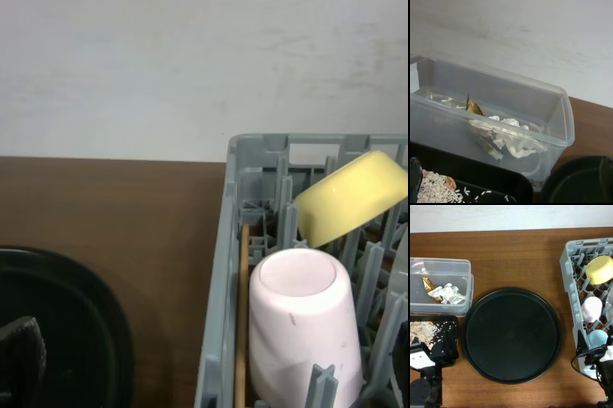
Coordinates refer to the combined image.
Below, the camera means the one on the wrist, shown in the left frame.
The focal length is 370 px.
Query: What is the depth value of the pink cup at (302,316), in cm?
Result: about 19.7 cm
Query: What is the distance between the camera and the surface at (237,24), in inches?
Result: about 20.7 in
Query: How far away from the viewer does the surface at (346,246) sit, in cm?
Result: about 31.0 cm
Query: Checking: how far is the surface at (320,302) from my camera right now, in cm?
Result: about 19.6 cm
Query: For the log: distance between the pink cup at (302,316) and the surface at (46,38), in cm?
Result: about 58.0 cm
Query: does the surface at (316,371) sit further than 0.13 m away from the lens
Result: yes
